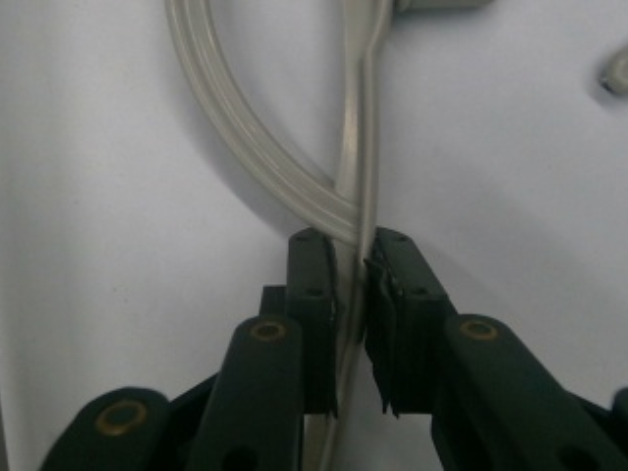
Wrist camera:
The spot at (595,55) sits 114 mm from the camera.
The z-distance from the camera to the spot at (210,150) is 105 mm.
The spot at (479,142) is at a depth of 113 mm.
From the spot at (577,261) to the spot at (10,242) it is 152 mm.
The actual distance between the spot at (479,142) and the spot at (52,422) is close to 138 mm.
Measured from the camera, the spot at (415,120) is 114 mm away.
